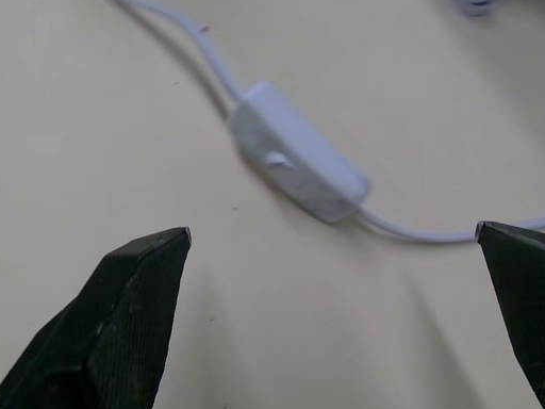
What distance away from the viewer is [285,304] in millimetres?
144

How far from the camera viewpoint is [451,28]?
235 mm

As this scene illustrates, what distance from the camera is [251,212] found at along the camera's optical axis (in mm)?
160

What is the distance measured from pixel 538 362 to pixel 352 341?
2.81 inches

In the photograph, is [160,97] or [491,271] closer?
[491,271]

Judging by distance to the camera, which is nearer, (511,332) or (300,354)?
(511,332)

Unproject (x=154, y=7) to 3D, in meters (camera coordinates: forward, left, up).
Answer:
(0.194, 0.054, 0.091)

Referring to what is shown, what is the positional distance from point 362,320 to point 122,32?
0.525 feet

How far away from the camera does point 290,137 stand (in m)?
0.145

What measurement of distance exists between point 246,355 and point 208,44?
133mm

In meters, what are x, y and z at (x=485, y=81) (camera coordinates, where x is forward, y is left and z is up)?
(0.219, -0.115, 0.066)

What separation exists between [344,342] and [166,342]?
0.236 ft

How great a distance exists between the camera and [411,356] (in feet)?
0.464

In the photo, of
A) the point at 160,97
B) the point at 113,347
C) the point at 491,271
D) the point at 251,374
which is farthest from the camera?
the point at 160,97

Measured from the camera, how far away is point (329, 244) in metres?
0.158

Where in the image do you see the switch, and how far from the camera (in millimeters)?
(297, 167), 146 millimeters

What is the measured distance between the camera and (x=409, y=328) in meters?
0.146

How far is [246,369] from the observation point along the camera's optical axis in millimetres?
131
